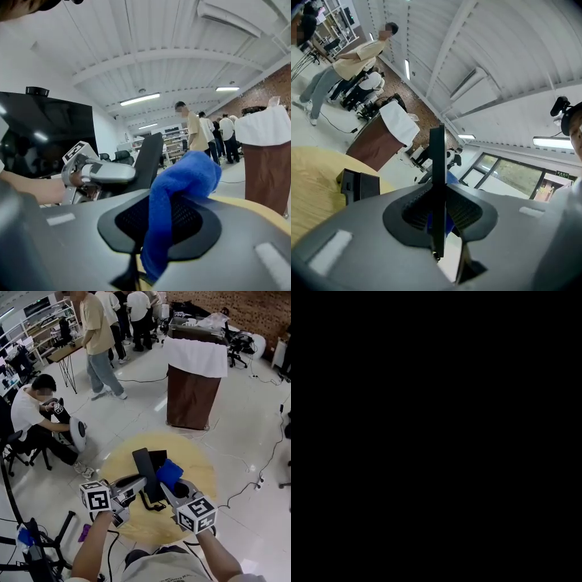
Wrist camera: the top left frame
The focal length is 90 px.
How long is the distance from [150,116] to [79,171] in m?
4.744

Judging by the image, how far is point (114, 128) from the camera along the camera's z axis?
3.943m

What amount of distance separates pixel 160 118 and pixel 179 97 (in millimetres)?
1487

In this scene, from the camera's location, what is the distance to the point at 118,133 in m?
4.276

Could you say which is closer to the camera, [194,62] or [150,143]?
[150,143]

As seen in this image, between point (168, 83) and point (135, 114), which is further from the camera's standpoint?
point (135, 114)

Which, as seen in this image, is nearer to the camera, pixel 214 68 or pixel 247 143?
pixel 247 143

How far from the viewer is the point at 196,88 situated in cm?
297.7

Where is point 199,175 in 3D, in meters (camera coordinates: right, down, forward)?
(0.049, 0.028, 0.076)

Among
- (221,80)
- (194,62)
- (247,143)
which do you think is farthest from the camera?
(221,80)

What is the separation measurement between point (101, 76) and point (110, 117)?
1.896m

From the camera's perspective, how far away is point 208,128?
81.06 inches

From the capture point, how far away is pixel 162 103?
390.3 cm

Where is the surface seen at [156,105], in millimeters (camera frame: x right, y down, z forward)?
(437, -1811, 3987)

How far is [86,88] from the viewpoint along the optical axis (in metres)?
2.160

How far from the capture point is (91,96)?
8.233 ft

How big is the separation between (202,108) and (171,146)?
2.785 m

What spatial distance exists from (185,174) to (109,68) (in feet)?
7.505

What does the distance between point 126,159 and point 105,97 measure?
2204 mm

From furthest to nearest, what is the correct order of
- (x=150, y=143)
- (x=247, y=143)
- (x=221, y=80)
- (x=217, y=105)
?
(x=217, y=105), (x=221, y=80), (x=247, y=143), (x=150, y=143)

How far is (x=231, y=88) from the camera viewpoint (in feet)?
7.452

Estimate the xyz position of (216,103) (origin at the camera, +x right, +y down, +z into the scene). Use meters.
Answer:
(3.892, -2.422, 4.066)

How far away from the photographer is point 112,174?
0.140 metres
